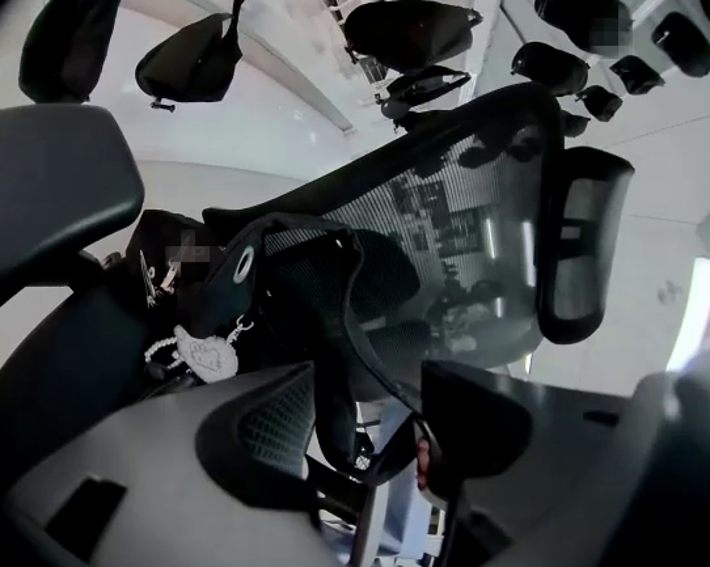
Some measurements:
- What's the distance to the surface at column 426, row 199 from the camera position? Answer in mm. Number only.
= 218
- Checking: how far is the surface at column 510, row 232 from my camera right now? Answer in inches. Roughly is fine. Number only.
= 9
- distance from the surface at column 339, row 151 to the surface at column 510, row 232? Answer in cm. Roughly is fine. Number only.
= 158
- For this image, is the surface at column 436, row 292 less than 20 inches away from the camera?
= Yes.
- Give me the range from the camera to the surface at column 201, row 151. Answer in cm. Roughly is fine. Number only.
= 53
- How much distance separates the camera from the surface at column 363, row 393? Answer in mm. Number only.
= 399
